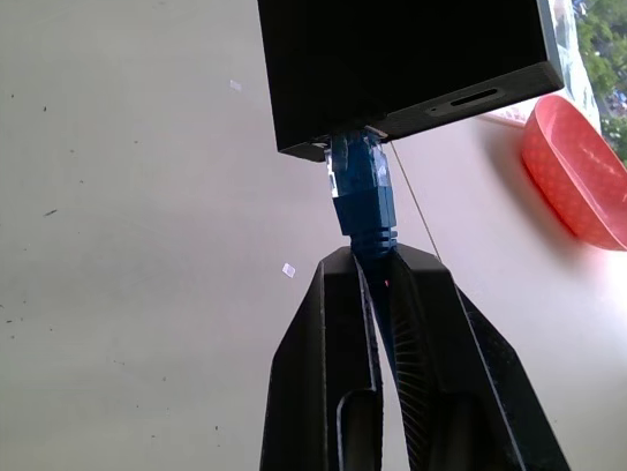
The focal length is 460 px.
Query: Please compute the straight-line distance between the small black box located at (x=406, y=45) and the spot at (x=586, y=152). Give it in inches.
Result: Estimated: 19.2 inches.
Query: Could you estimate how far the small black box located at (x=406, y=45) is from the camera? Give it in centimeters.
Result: Its depth is about 8.3 centimeters.
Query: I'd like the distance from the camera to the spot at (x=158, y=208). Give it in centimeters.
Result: 18.2 centimeters.
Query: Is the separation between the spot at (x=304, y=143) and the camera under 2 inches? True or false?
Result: False
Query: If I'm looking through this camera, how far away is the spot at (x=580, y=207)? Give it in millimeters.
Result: It's 402 millimeters away.
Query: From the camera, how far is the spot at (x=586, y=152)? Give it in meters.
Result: Close to 0.482 meters.
